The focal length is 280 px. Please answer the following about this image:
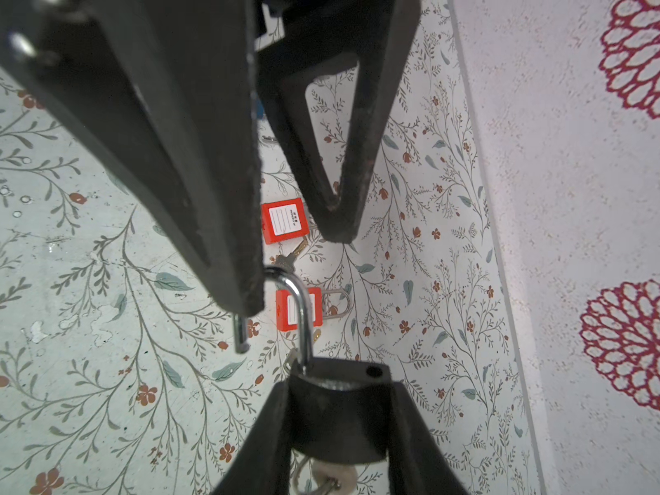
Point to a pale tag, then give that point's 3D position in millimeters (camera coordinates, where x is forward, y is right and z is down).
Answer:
(335,475), at (94, 2, 70)

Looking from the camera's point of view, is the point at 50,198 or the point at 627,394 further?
the point at 627,394

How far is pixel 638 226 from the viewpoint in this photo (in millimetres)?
359

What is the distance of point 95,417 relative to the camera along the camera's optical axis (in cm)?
22.9

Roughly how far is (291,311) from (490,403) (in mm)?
368

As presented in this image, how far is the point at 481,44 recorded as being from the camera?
0.50m

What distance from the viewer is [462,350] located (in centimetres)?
41.8

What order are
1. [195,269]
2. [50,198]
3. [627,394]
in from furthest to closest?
[627,394], [50,198], [195,269]

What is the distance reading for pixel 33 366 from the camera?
217 mm

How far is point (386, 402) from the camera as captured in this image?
86 mm

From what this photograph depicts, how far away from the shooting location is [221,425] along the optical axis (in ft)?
0.88

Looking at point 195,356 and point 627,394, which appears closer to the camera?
point 195,356

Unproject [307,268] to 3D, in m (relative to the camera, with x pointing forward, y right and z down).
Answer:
(0.321, -0.025, 0.022)

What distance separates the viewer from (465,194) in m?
0.46

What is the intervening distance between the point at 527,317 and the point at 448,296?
20.8 centimetres

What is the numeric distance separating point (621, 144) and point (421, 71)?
297 mm

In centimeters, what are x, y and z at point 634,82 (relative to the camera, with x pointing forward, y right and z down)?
(34.1, 39.8, -20.2)

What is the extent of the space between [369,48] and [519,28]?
556 millimetres

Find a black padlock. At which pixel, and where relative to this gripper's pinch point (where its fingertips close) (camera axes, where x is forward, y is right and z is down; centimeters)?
(340, 415), offset (-1.1, 0.1, -0.1)
